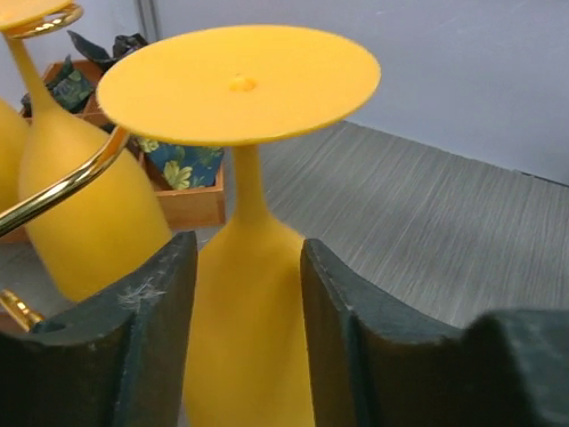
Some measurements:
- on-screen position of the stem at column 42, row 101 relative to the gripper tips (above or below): above
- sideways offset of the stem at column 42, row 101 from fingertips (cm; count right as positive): -11.2
